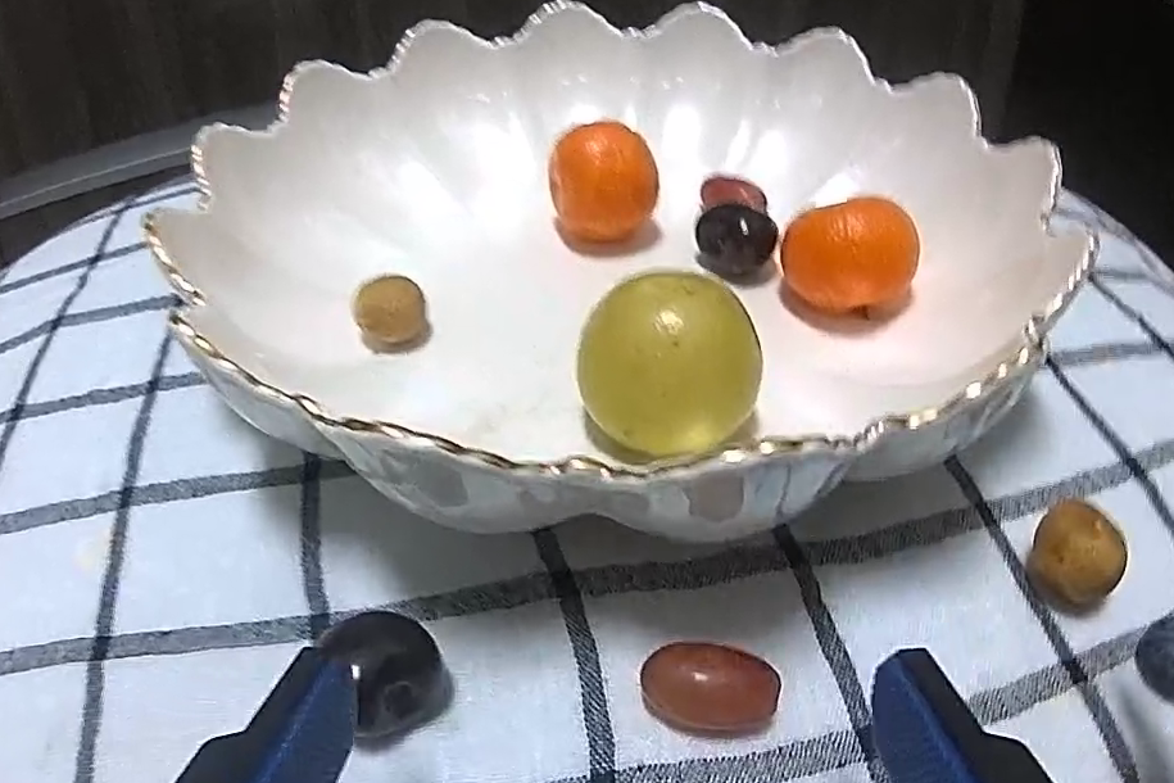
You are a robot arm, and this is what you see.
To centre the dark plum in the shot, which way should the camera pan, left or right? Left
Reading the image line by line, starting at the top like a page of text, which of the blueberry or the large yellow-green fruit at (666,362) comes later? The blueberry
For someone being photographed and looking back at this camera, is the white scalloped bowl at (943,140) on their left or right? Left
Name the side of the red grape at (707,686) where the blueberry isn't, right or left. Left
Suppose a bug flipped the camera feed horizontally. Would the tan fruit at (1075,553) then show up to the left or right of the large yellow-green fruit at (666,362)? Left
